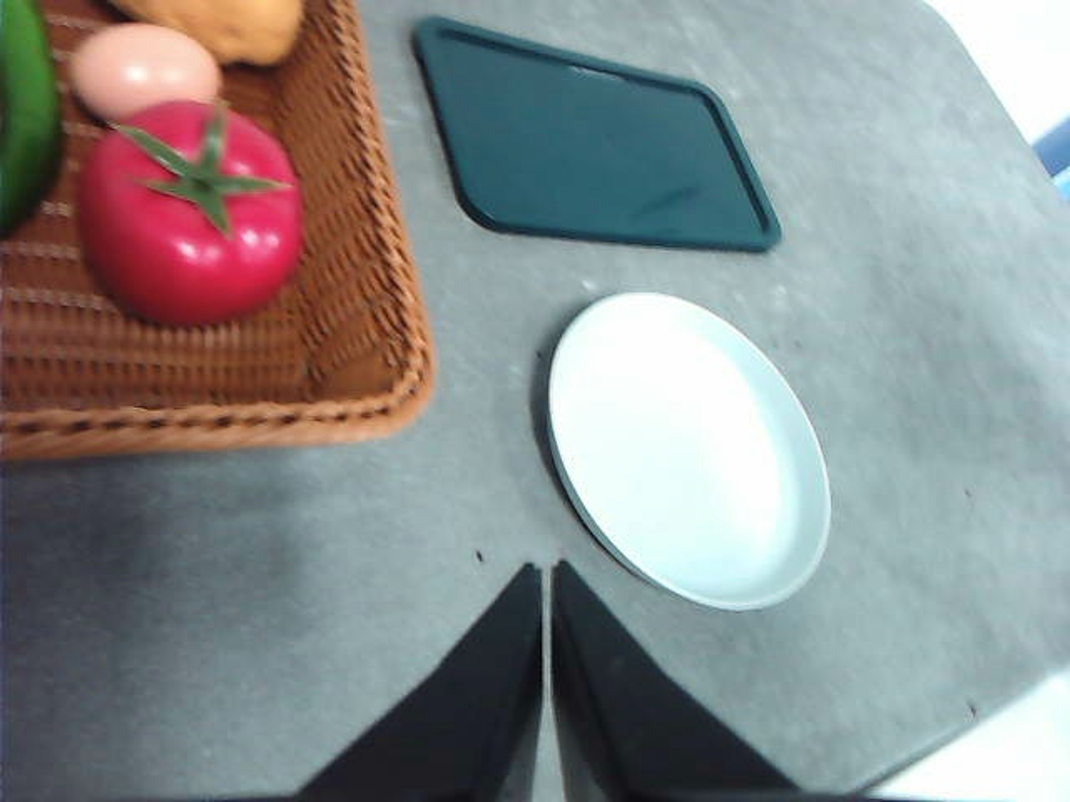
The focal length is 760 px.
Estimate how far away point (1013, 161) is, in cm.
92.4
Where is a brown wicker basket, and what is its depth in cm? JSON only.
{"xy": [331, 366], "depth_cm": 32.6}
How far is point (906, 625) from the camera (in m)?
0.456
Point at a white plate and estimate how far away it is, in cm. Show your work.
Location: (689, 458)
Edge pixels: (567, 333), (809, 575)
Span in the image = sqrt((809 - 567)^2 + (575 - 333)^2) = 342 px
Physical span: about 18.6 cm
Distance = focal length * physical span / span in the image = 760 * 18.6 / 342 = 41.3 cm
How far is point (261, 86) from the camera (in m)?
0.392
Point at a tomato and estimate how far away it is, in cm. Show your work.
Location: (188, 224)
Edge pixels: (188, 101), (188, 324)
Span in the image = 324 - 101 = 223 px
Physical span: about 8.4 cm
Distance = focal length * physical span / span in the image = 760 * 8.4 / 223 = 28.6 cm
